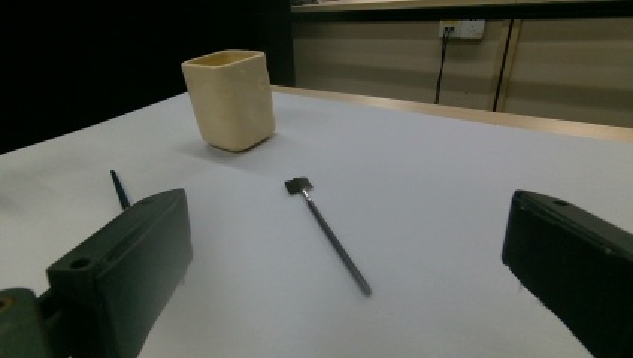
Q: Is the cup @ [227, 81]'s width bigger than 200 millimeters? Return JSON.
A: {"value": false}
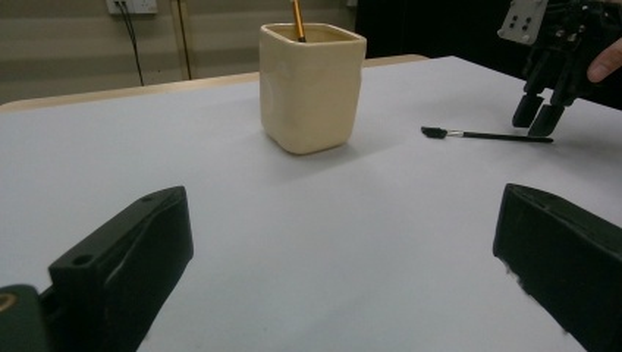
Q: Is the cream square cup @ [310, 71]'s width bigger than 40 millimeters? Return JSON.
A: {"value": true}
